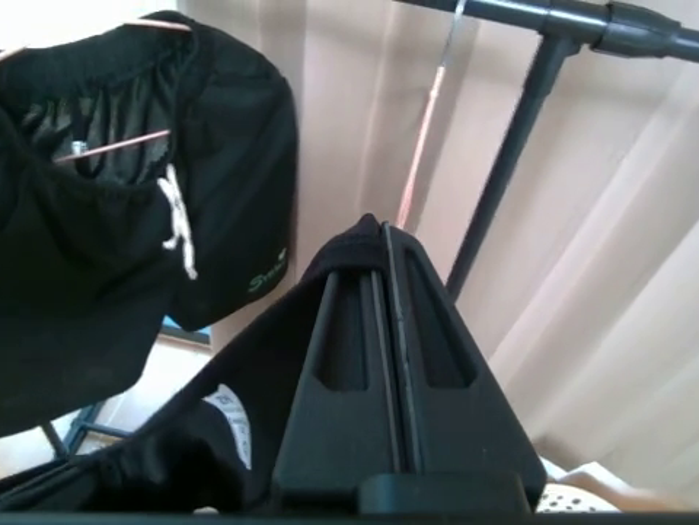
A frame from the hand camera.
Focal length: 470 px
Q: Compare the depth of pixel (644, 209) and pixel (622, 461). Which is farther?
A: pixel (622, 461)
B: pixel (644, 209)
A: A
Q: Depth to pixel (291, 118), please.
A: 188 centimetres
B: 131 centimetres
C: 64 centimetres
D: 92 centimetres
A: C
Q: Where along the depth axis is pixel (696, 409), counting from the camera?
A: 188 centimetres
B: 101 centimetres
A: B
